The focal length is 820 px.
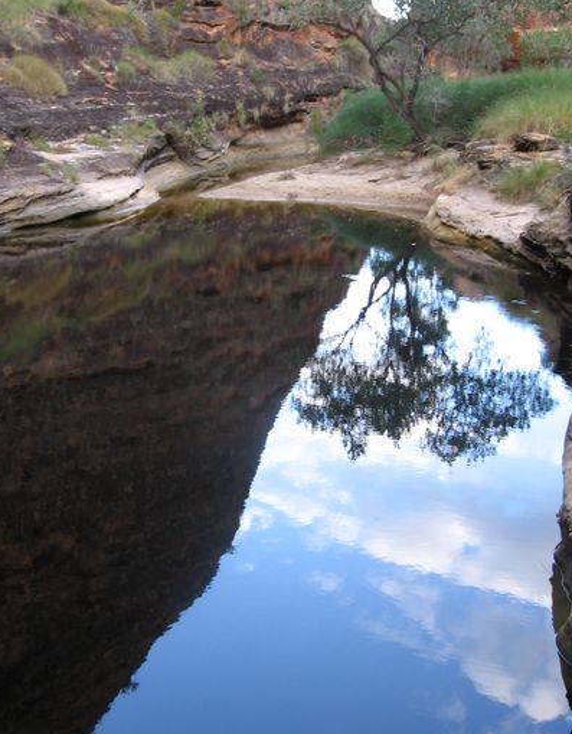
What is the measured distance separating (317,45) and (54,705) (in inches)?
1165

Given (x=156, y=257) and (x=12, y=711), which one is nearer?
(x=12, y=711)

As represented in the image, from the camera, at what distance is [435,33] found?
2103 cm

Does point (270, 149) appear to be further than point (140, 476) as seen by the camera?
Yes

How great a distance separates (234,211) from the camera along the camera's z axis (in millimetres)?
18258

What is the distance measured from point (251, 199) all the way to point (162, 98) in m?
4.22

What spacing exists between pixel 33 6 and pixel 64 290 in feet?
43.2

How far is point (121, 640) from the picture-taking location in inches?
158

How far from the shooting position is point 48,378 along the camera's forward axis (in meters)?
7.53

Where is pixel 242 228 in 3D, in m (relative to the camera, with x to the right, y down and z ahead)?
(-0.86, -2.74, 16.31)

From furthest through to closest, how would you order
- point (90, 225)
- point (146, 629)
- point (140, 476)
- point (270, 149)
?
point (270, 149), point (90, 225), point (140, 476), point (146, 629)

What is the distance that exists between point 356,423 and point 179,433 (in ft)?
5.39

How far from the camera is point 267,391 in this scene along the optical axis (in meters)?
7.64

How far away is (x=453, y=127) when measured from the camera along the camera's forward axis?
21618mm

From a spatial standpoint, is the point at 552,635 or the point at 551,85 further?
the point at 551,85

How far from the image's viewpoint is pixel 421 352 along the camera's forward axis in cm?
906

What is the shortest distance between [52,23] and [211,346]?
15.5 metres

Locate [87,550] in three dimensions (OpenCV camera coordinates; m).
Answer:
(-1.15, 1.05, 4.72)

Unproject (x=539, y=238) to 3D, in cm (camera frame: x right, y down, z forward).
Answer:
(344, -174, 1123)

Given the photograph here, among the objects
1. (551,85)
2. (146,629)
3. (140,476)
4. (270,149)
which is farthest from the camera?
(270,149)

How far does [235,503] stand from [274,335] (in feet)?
13.7

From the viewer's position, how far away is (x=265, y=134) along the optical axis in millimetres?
26345

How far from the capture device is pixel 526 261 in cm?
1248
